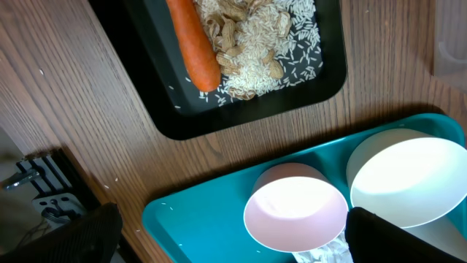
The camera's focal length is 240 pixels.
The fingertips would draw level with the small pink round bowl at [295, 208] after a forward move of seventeen centimetres.
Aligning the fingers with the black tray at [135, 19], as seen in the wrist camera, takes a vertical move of seven centimetres up.
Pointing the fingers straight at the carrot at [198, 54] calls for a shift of three centimetres to the left and four centimetres up.
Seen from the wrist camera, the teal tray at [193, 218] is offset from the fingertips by six centimetres to the left.
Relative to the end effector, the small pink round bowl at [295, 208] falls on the right.
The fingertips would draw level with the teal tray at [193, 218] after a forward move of nineteen centimetres.
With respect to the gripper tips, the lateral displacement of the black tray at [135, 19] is nine centimetres to the left.
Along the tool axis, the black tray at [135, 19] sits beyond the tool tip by eighteen centimetres.
